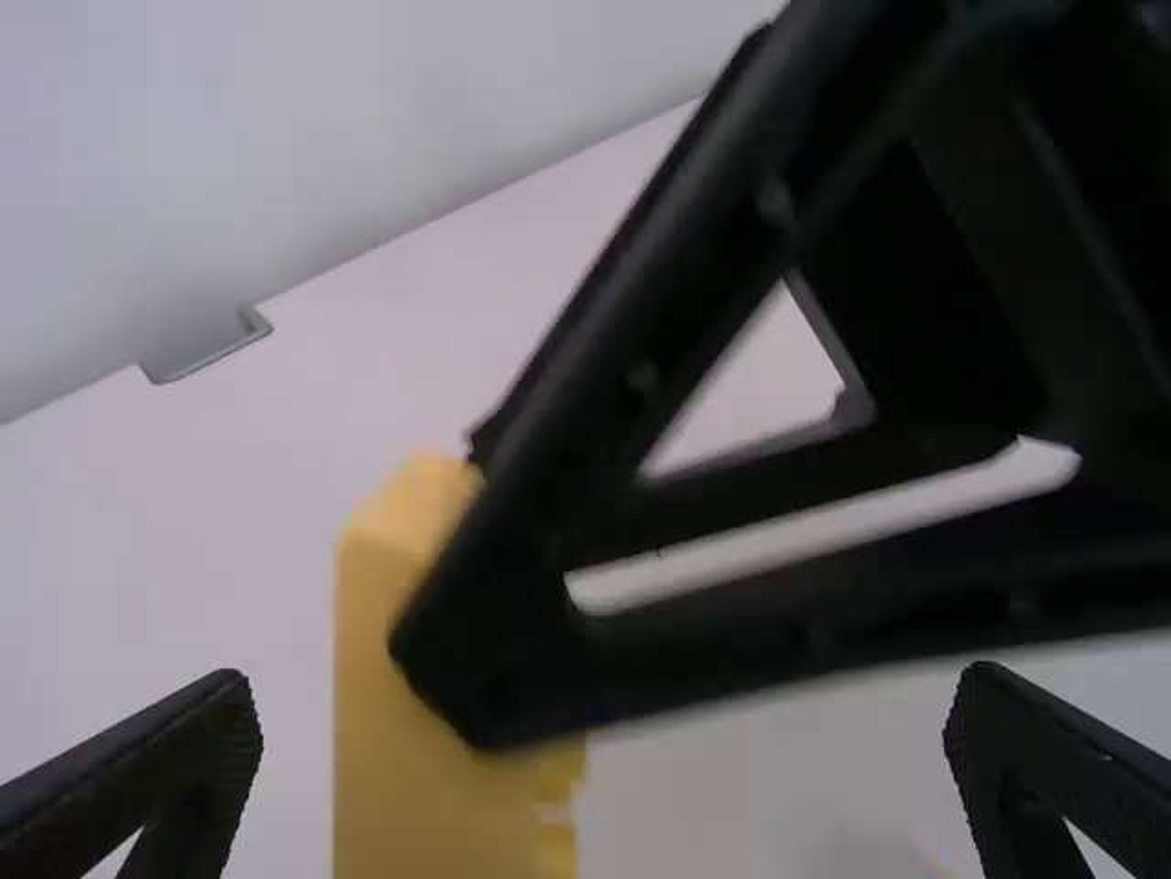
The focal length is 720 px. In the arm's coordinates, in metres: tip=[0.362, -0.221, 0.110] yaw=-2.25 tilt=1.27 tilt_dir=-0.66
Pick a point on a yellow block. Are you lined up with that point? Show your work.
Yellow block: at (412, 704)
Where the gripper would land, going straight down: (604, 705)
Gap right in the image ≈ -0.016 m
Gap up in the image ≈ -0.014 m
Image right, in the arm's axes = (cos(yaw), sin(yaw)) = (cos(-2.25), sin(-2.25)) = (-0.628, -0.778)
Image up, in the arm's axes = (-sin(yaw), cos(yaw)) = (0.778, -0.628)
Move = gap right × image right + gap up × image up = -0.016 × (-0.628, -0.778) + (-0.014) × (0.778, -0.628) = (-0.001, 0.021) m
Target = tip + move = (0.362, -0.221) + (-0.001, 0.021) = (0.361, -0.200) m
Length of the move = √((-0.001)² + 0.021²) = 0.021 m
Lined up (within 0.02 m)? 0.021 ≥ 0.02, so no
